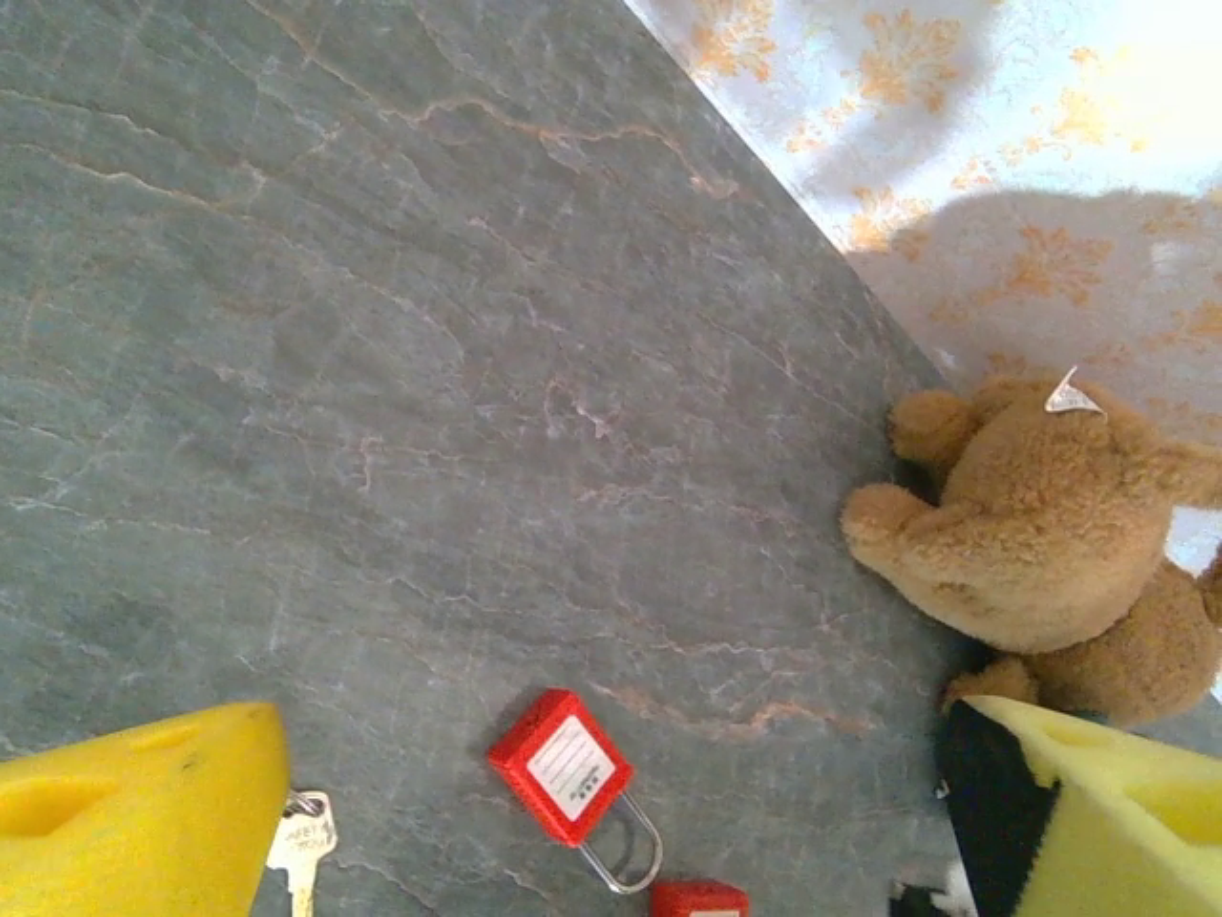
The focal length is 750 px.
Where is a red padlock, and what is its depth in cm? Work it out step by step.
Pixel: (558, 759)
Opposite edges: (545, 830), (628, 763)
Span in the image = √((628 - 545)² + (830 - 763)²) = 107 px
Actual span ≈ 4.1 cm
Depth = focal length · actual span / span in the image = 750 · 4.1 / 107 = 28.7 cm
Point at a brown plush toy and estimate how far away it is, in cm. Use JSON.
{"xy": [1037, 558], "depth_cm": 34.5}
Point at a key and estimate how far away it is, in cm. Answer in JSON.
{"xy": [308, 835], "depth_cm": 25.3}
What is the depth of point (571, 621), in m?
0.324
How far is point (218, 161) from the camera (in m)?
0.283
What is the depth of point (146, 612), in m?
0.243
